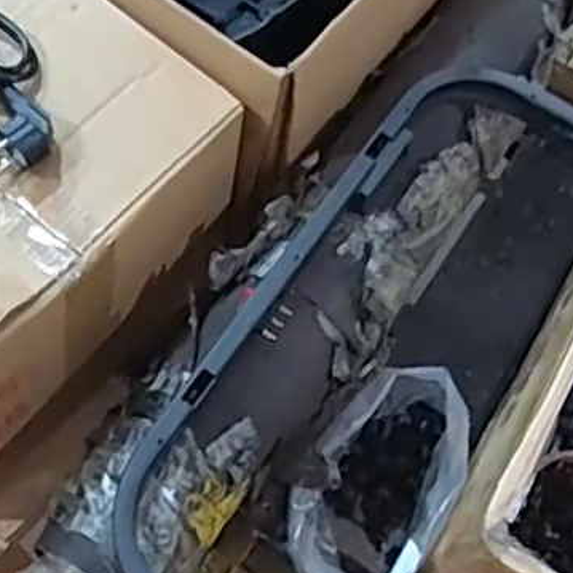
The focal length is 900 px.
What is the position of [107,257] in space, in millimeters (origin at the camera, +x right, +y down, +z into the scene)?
(-124, -20, 616)

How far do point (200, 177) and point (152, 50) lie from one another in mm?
105

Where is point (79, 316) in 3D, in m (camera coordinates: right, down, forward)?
(-0.149, 0.022, 0.641)

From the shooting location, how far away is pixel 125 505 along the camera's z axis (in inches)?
22.34

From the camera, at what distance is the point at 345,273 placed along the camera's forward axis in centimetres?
68.6

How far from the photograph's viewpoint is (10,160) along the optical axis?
0.614 metres

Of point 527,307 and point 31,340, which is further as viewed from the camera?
point 527,307

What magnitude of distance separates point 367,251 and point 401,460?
214 millimetres

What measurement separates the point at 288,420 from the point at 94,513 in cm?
16.5

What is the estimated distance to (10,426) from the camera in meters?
0.678

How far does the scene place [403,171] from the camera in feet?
2.367

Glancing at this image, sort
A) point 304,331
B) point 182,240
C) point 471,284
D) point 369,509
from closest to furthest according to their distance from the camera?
point 304,331, point 182,240, point 369,509, point 471,284

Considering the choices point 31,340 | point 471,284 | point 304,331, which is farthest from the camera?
point 471,284

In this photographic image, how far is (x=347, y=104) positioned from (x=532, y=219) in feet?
0.903

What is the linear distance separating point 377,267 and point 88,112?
0.248 m

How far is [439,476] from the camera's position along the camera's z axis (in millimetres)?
745

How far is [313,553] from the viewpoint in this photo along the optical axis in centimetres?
73.5

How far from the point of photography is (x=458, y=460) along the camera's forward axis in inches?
29.25

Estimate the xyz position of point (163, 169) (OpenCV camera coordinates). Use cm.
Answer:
(-8.6, -8.2, 62.2)

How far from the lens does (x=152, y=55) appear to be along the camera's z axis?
2.191ft

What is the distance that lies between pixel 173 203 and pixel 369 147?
158 mm

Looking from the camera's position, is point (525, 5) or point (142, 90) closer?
point (142, 90)

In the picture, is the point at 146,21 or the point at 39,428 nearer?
the point at 146,21
